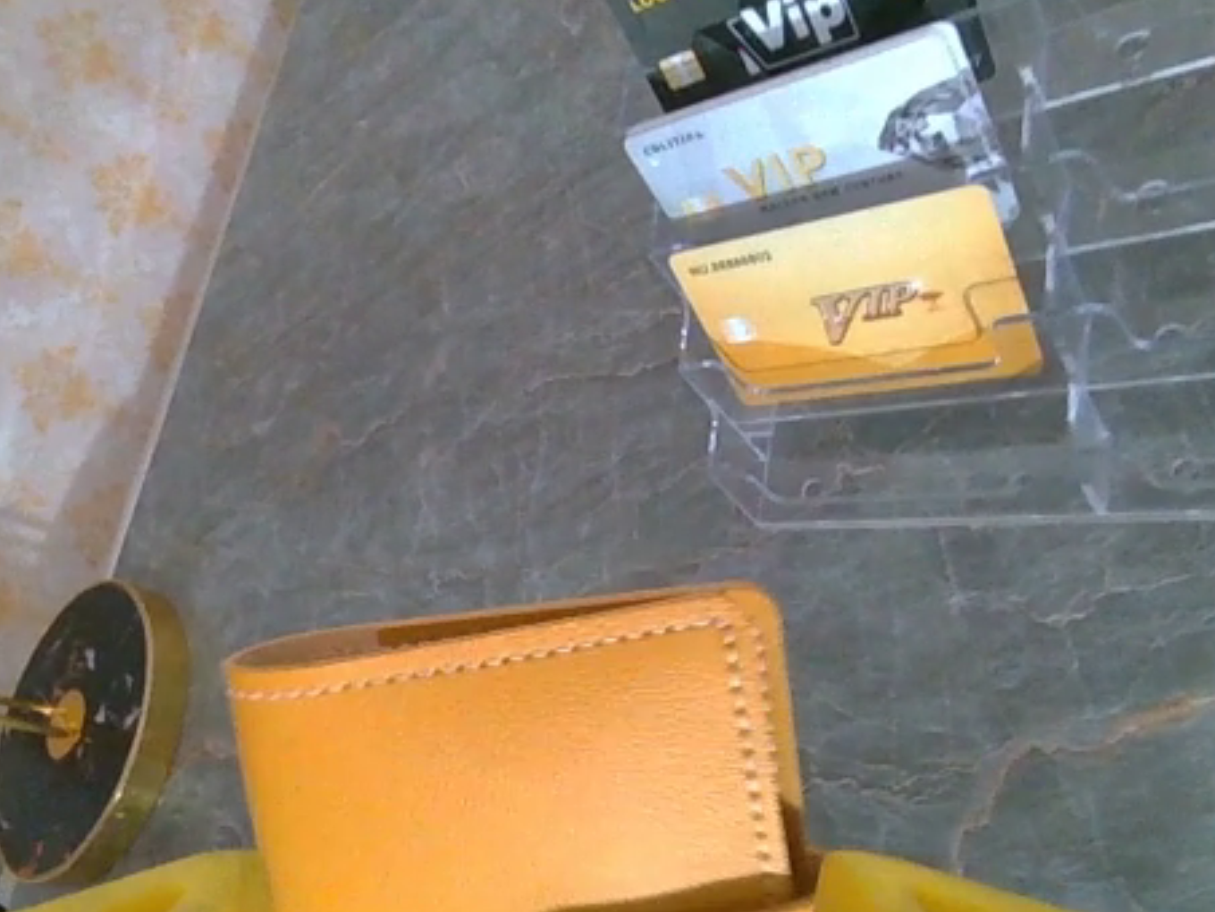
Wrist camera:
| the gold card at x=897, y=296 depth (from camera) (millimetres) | 260 |
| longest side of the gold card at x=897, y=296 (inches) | 3.3 |
